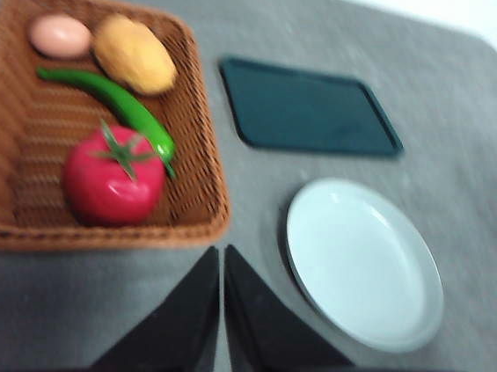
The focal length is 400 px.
To make more packing room between the gripper and the tomato seen at (112, 177), which direction should the tomato seen at (112, 177) be pushed, as seen from the camera, left or right?
Answer:
Left.
Which vertical line of a 3x3 composition grid lies closer to the plate seen at (362, 261): right or left?
Answer:
Right.
If the green pepper seen at (111, 105) were reflected across the gripper in the camera view, which side of the gripper would it end up on, right or left?
Answer:
Right.
For 'the gripper does not have the tomato seen at (112, 177) on its ___ side' to be accurate in the camera view, which word goes in the blank, left or right?
Answer:
Right.
Moving the green pepper seen at (111, 105) away from the photo's centre by pushing: which side is the pusher on, right or left?
Answer:
Right.
